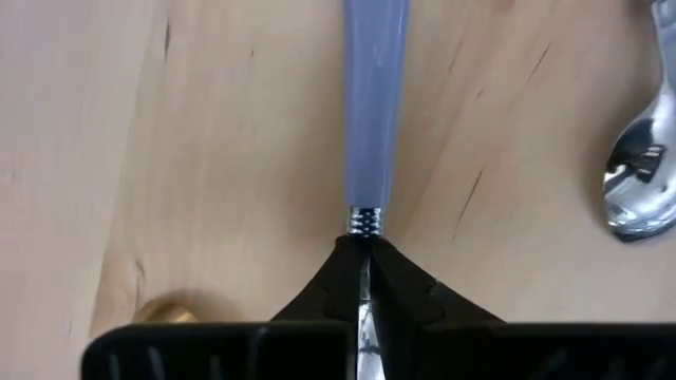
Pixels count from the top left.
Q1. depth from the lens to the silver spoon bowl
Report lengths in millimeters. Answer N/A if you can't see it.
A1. Approximately 100 mm.

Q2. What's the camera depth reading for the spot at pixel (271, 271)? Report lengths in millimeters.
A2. Around 116 mm.

